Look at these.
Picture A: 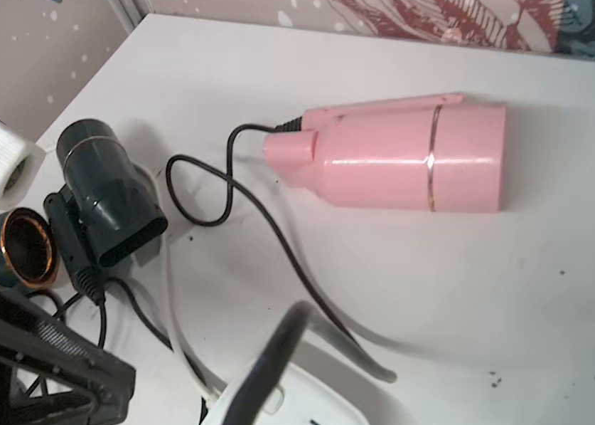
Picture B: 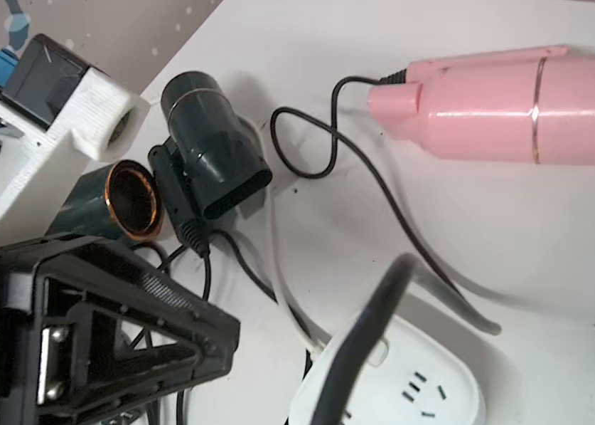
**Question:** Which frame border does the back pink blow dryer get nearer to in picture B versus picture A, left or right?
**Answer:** right

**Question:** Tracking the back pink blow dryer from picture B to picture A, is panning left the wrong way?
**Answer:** no

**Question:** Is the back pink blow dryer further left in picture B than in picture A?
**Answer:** no

